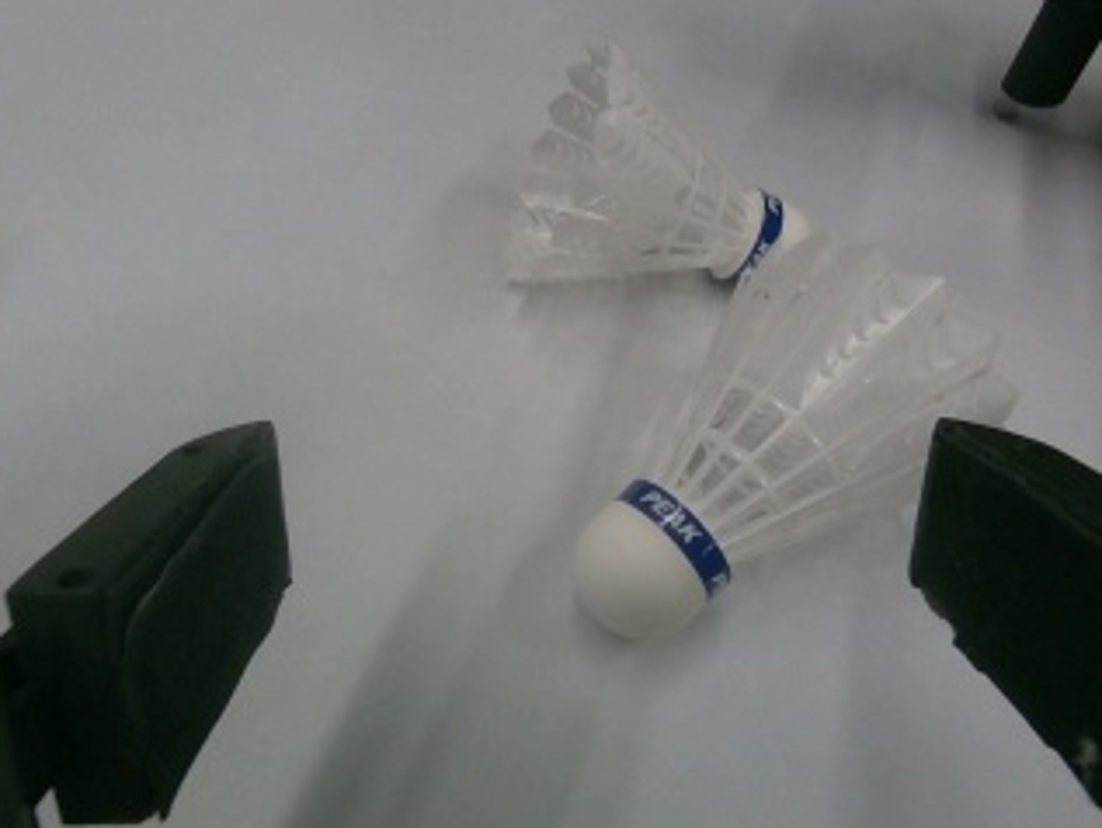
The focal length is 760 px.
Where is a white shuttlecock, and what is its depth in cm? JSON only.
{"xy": [846, 360], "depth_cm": 13.7}
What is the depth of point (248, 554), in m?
0.08
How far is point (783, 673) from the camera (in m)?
0.15
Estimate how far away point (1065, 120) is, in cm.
30.5
